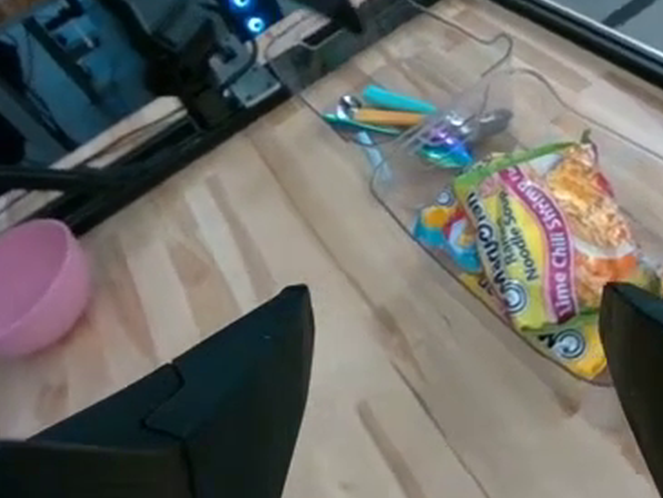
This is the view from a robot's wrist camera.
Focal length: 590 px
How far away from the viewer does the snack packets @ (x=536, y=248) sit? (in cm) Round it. 38 cm
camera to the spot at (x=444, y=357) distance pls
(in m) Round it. 0.47 m
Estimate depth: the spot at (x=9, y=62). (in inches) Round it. 69 in
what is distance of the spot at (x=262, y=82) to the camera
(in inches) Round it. 30 in
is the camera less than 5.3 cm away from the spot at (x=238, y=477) no
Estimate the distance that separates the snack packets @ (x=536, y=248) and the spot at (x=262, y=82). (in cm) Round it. 49 cm
